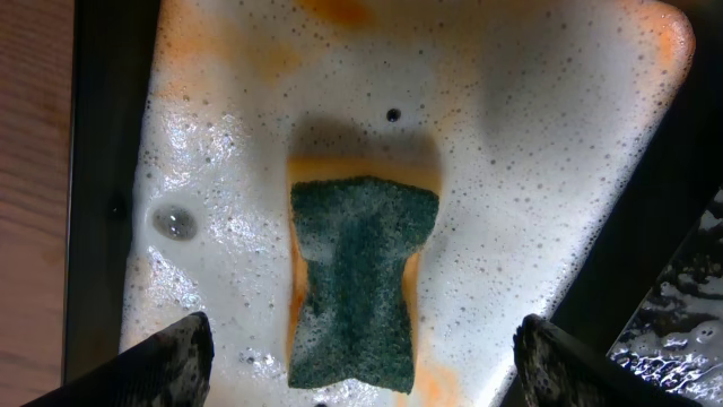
- sideways and vertical correction to aim the gripper at the sponge located at (363, 213)? Measure in cm.
- Right by 0.0 cm, up by 1.4 cm.
- Along the tool's pointing axis, how far past the tip is the sponge located at (363, 213)? Measure in cm.
- Approx. 4.0 cm.
